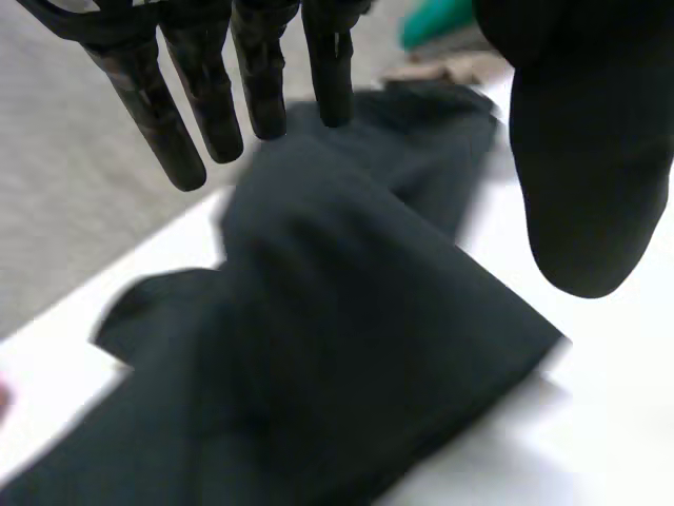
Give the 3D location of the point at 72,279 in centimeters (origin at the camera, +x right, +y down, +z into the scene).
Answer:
(-44.1, 3.9, 68.1)

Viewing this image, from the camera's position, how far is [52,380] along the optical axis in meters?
0.411

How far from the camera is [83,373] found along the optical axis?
1.290 feet

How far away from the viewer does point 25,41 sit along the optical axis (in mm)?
534

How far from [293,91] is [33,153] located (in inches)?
17.38

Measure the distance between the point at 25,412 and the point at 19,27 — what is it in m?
0.476

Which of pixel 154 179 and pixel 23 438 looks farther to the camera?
pixel 154 179

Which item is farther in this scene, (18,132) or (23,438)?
(18,132)

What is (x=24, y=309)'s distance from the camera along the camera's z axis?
0.651 meters

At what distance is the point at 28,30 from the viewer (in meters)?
0.531

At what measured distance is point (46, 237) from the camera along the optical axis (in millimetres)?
642

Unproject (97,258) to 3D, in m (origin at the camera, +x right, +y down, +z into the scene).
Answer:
(-0.404, 0.004, 0.690)

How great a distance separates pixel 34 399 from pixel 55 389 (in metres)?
0.023

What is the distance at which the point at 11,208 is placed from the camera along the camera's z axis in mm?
603

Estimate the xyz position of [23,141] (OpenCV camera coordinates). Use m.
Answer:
(-0.444, -0.162, 0.578)

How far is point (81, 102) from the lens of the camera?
0.592m

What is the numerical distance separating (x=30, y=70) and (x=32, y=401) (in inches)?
17.13

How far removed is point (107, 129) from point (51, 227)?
0.178 meters

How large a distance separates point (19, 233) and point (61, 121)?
0.597ft

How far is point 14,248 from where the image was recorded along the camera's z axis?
621 mm
